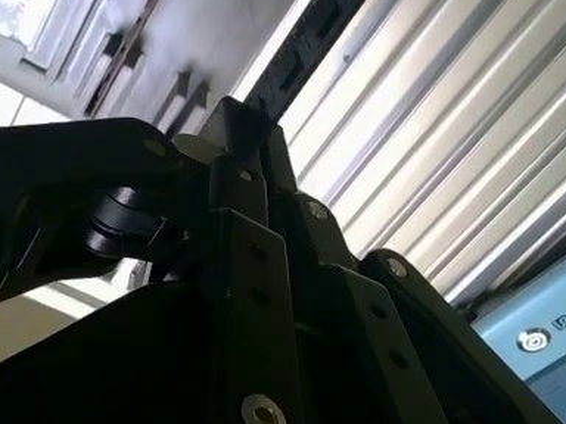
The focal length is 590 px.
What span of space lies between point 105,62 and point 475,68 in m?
0.17

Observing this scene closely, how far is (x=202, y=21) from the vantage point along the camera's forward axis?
250 mm

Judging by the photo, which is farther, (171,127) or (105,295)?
(105,295)

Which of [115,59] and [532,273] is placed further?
[532,273]

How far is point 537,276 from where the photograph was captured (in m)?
0.35

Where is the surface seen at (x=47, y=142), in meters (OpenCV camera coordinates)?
(-0.038, -0.011, 0.089)

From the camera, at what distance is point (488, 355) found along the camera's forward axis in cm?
10.4

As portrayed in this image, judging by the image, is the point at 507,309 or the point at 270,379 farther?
the point at 507,309

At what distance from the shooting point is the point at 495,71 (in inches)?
11.09

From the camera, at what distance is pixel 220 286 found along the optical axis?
0.08 m

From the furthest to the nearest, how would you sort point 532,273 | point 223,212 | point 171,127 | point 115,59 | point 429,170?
point 532,273 → point 429,170 → point 171,127 → point 115,59 → point 223,212

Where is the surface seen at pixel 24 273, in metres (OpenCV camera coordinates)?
(-0.040, 0.010, 0.088)

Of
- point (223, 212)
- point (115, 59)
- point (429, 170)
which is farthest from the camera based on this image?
point (429, 170)

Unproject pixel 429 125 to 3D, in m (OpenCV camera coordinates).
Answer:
(0.072, -0.043, 0.296)

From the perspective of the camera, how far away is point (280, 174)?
0.434 ft

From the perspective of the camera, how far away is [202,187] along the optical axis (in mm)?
112

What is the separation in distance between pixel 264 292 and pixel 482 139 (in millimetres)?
246

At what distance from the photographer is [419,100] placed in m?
0.29

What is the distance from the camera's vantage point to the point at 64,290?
34.2cm

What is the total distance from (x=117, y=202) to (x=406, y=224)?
246mm

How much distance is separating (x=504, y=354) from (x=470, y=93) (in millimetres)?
150

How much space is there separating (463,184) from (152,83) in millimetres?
170

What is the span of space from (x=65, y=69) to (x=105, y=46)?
22 millimetres
